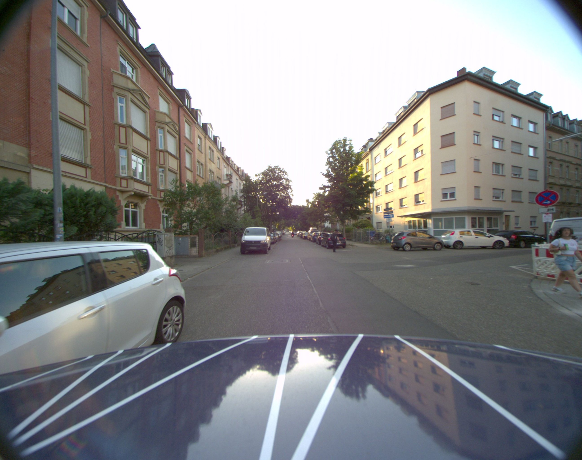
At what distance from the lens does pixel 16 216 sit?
402 cm

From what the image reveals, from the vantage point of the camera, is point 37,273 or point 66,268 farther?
point 66,268

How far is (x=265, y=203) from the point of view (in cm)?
4034

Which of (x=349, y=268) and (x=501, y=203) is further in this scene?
(x=501, y=203)

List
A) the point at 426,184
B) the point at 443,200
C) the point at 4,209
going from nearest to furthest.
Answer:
the point at 4,209 < the point at 443,200 < the point at 426,184

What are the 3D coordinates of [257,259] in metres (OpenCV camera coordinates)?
(-2.18, 1.68, 12.74)

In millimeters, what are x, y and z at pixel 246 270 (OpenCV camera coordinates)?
(-1965, 1652, 8857)

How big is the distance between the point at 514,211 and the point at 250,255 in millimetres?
27203

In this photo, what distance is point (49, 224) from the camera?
4454 mm

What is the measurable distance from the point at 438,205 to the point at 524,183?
40.6 ft

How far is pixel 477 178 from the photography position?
20.6m

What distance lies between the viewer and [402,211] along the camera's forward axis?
90.7 feet

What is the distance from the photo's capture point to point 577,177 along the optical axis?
29.7 metres

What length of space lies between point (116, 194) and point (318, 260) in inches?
550

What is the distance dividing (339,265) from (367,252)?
6579mm

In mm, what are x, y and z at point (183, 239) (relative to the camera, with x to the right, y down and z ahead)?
(-6710, 443, 12591)

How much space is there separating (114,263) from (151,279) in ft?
1.70

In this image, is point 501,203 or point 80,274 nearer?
point 80,274

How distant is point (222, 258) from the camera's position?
517 inches

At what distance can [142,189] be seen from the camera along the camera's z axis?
1519 cm

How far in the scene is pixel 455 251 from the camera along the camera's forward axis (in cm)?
1495

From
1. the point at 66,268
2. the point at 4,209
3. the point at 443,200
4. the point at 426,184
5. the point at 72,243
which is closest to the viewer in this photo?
the point at 66,268

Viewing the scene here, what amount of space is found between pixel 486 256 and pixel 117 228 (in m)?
17.2
